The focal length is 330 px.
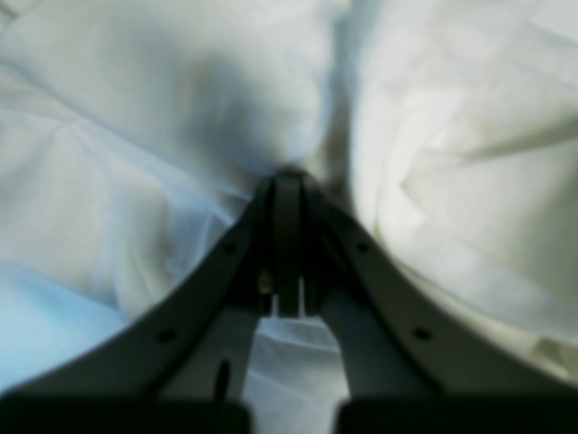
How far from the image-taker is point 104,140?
13.4 centimetres

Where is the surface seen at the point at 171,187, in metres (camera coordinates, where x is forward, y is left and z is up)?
(0.132, 0.046, 0.012)

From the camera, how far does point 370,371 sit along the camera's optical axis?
70 mm

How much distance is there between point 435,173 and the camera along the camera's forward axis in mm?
123

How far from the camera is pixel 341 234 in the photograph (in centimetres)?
8.7

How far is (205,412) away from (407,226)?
10.4cm

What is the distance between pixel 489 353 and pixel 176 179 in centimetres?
11.6

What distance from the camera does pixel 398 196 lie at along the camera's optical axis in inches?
4.87

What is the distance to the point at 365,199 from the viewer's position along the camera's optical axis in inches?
4.69

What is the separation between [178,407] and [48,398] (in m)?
0.016

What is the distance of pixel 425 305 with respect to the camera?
65 mm

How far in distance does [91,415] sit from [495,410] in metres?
0.047

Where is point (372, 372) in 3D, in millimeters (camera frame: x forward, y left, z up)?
(68, -18, -32)

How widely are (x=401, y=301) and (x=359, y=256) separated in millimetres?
17

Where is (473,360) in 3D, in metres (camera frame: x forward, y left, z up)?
(0.052, -0.030, -0.023)

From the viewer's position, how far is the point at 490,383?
0.048 m

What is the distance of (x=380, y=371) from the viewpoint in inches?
2.52
